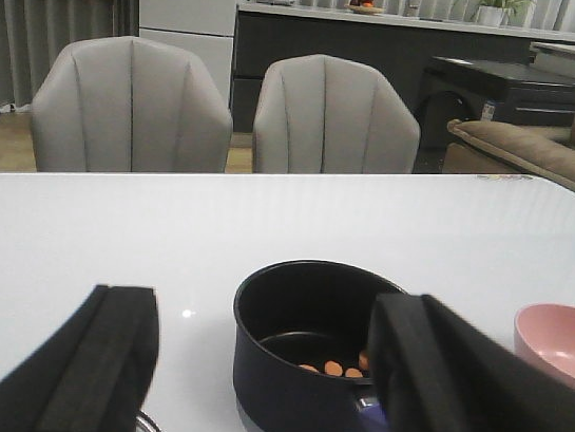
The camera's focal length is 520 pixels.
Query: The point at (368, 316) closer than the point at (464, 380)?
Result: no
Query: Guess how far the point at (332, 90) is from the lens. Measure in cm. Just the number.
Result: 142.8
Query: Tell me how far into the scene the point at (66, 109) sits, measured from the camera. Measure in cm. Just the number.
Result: 118.8
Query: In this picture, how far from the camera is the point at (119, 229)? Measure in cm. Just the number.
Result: 71.4
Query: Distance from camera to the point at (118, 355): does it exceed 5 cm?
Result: yes
